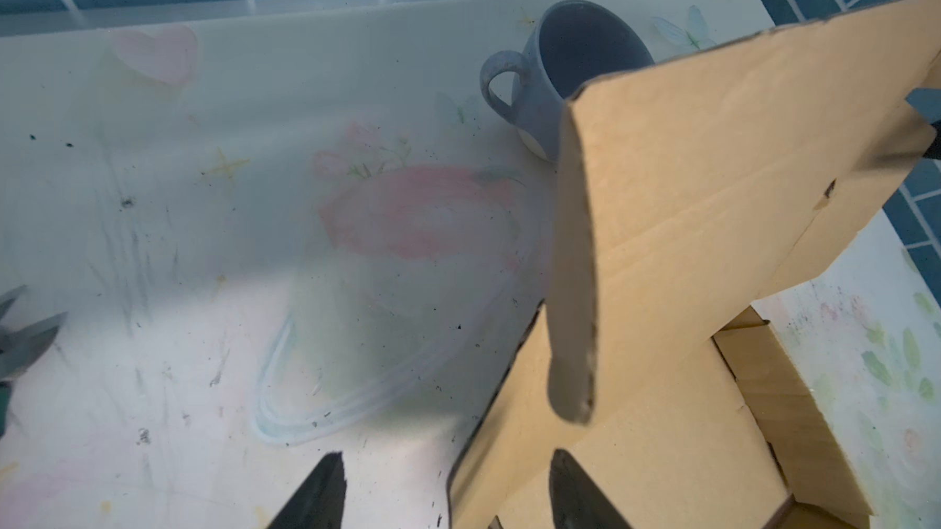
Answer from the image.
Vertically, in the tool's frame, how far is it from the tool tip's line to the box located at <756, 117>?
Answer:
Measured in the wrist cam image, the box located at <756, 117>'s vertical distance from the end effector's aim line is 7.7 centimetres up.
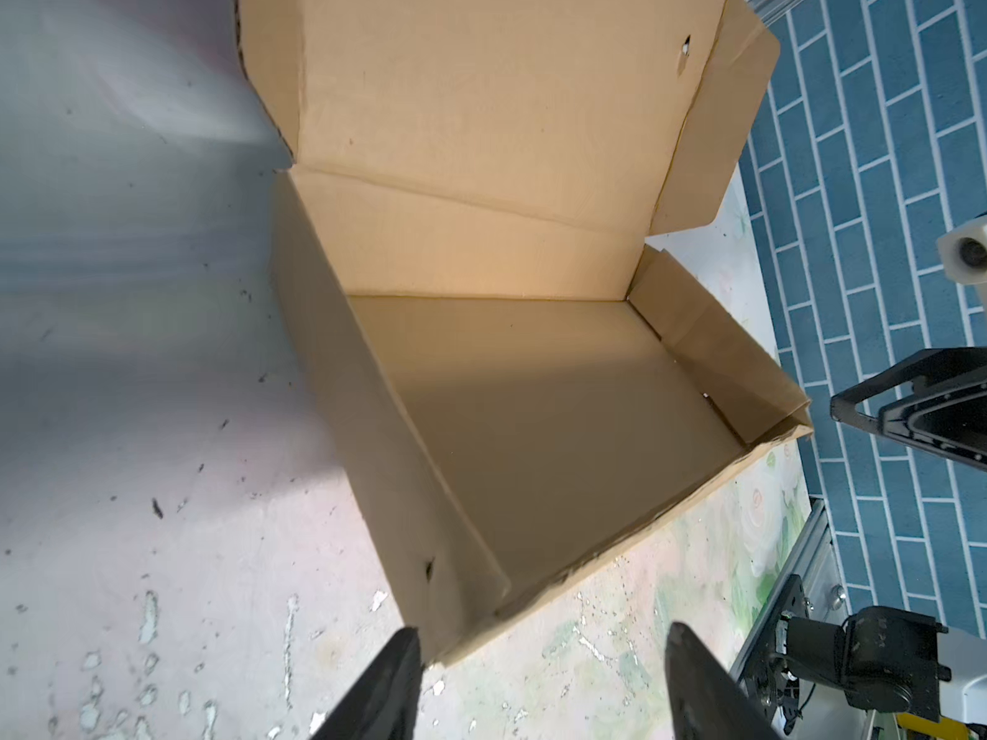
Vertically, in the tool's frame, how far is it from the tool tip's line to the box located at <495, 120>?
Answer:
Measured in the wrist cam image, the box's vertical distance from the end effector's aim line is 10.6 centimetres up.
